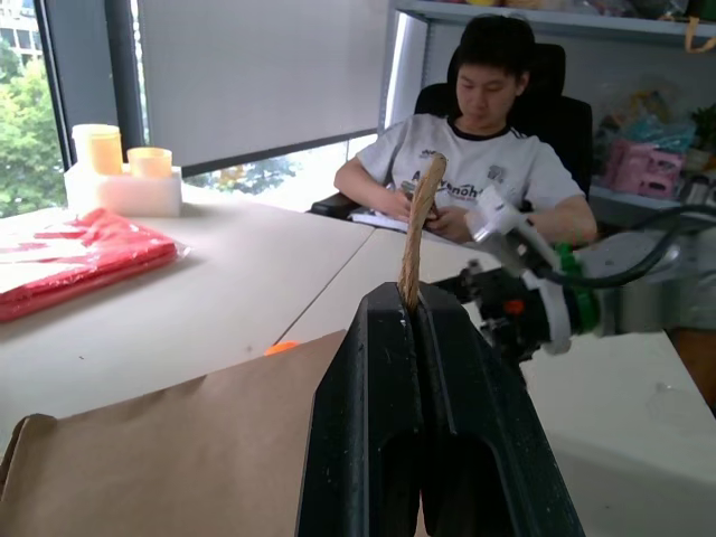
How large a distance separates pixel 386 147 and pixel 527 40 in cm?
40.7

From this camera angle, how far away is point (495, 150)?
1078 millimetres

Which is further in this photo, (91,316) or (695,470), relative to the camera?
(91,316)

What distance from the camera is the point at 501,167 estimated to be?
1.066m

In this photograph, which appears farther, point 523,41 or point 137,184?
point 523,41

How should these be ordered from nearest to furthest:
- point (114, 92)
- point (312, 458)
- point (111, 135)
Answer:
point (312, 458), point (111, 135), point (114, 92)

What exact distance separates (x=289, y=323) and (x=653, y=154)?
1348 millimetres

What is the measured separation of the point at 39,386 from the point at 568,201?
3.343 ft

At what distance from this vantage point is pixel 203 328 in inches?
17.02

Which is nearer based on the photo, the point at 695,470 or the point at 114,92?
the point at 695,470

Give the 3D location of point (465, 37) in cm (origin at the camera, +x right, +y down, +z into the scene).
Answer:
(24.9, -53.5, 100.9)

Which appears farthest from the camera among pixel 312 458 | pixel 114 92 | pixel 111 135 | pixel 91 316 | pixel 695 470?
pixel 114 92

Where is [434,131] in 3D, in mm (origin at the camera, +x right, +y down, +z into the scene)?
(199, -357, 1140)

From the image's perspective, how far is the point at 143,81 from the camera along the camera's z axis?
0.925 metres

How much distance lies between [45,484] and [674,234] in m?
0.402

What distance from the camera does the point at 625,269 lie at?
28.4cm

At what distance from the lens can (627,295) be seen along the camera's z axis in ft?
0.924

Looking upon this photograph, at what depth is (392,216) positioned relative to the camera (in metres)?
1.091

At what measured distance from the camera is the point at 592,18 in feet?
3.880

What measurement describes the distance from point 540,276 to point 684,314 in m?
0.089

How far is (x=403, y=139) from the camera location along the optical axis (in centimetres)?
116.1

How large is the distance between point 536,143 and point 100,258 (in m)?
0.988

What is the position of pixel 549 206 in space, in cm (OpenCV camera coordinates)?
(45.0, -14.8, 103.0)
